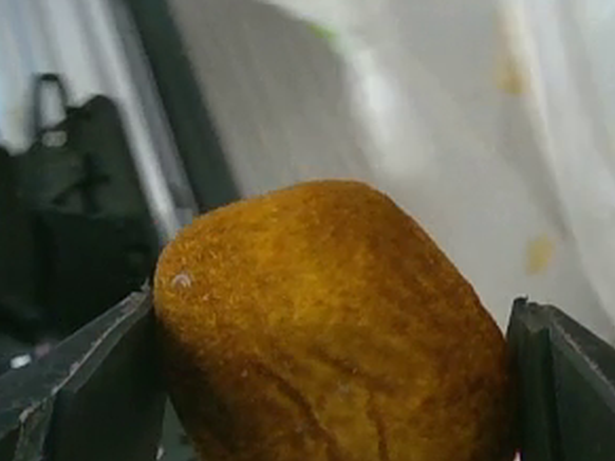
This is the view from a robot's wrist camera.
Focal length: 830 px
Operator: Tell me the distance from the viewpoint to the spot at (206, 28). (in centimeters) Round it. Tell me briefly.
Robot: In this image, the depth of the spot at (206, 28) is roughly 43 centimeters.
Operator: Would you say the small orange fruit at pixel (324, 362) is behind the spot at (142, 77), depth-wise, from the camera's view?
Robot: No.
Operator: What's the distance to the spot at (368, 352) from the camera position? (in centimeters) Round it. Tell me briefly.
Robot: The camera is separated from the spot at (368, 352) by 12 centimeters.
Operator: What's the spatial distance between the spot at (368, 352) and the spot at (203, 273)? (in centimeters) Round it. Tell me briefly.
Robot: From the spot at (368, 352) to the spot at (203, 273) it is 3 centimeters.
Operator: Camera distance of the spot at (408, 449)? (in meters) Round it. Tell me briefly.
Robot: Seen from the camera, the spot at (408, 449) lies at a depth of 0.12 meters.
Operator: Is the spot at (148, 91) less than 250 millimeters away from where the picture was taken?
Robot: No.
